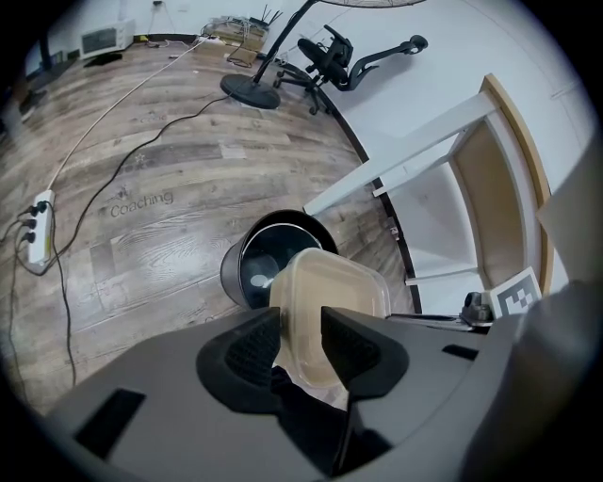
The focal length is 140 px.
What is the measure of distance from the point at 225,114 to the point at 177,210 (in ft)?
1.89

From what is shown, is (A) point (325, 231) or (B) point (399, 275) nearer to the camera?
(A) point (325, 231)

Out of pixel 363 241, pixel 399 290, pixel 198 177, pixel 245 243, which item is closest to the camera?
pixel 245 243

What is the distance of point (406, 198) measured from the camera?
47.82 inches

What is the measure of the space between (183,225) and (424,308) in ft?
7.28

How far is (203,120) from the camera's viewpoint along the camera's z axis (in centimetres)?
46.4

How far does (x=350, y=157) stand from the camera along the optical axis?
125.7 cm

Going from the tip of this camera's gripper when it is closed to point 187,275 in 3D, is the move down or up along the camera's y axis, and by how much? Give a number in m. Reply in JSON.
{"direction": "down", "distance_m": 0.050}

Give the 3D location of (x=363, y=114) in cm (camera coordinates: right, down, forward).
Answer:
(64.2, -136.6, 121.0)

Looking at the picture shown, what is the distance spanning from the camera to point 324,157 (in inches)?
37.09

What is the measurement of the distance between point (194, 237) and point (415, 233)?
170.1 cm

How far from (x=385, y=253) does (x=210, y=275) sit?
4.046ft

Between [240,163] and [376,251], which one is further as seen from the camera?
[376,251]

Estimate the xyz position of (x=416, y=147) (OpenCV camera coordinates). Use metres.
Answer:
(0.286, -0.235, 0.273)

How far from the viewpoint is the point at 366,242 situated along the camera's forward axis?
0.96 metres

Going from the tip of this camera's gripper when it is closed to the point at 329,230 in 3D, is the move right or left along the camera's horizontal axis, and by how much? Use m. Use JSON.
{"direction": "right", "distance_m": 0.124}

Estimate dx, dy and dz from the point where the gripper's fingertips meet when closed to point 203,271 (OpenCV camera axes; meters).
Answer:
(-0.308, 0.042, 0.262)

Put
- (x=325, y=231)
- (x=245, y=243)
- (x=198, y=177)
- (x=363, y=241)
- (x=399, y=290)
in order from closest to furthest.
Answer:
(x=245, y=243) → (x=325, y=231) → (x=198, y=177) → (x=363, y=241) → (x=399, y=290)

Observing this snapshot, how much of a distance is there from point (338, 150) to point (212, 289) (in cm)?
134.2

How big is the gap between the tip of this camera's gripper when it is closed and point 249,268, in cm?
37.5

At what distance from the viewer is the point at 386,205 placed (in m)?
1.37

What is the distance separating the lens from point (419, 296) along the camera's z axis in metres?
1.34

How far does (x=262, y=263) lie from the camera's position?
46.4cm

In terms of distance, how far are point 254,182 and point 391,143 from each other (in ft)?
4.69

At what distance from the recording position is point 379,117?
1117 millimetres

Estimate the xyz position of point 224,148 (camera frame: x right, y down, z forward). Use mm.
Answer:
(-334, -384, 501)
